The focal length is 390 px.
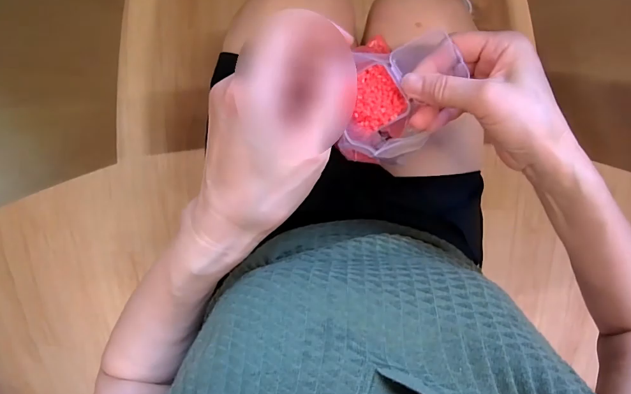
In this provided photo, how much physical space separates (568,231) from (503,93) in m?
0.124

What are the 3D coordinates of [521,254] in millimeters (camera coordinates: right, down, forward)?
(479, 129, 818)

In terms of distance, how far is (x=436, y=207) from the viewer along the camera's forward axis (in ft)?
1.337

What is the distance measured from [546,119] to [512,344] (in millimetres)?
139

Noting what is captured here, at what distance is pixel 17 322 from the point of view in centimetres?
84.1

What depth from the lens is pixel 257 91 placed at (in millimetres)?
192

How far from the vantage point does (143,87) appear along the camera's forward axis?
2.364 ft

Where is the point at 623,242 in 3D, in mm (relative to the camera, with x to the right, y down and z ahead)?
(230, 31, 226)

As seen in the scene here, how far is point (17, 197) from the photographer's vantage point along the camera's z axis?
1.461 feet

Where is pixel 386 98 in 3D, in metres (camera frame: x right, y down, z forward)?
(0.050, -0.071, 0.270)

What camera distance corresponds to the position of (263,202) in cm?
20.8

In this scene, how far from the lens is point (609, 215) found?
0.224 m

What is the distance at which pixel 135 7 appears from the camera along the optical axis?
68.7 cm

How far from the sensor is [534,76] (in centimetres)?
21.6
